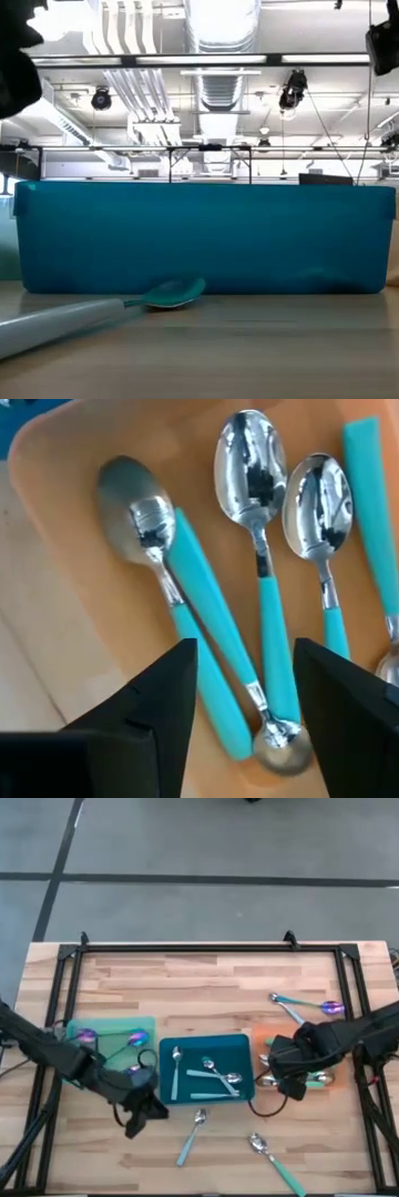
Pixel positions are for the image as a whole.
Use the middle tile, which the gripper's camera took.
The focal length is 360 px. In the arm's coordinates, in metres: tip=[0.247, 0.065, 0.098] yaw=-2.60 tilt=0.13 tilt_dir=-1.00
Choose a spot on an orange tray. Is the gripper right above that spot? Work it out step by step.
Orange tray: at (67, 465)
Where the gripper would land: (241, 590)
Error right in the image ~ -0.092 m
Error up in the image ~ 0.068 m
Image right, in the arm's axes = (cos(yaw), sin(yaw)) = (cos(-2.60), sin(-2.60)) = (-0.857, -0.516)
Image up, in the arm's axes = (-sin(yaw), cos(yaw)) = (0.516, -0.857)
Move = error right * image right + error up * image up = -0.092 * (-0.857, -0.516) + 0.068 * (0.516, -0.857) = (0.114, -0.011) m
Goal = tip + move = (0.247, 0.065) + (0.114, -0.011) = (0.361, 0.054) m
Distance to move = sqrt(0.114**2 + (-0.011)**2) = 0.115 m
Lined up (within 0.02 m)? 0.115 >= 0.02, so no
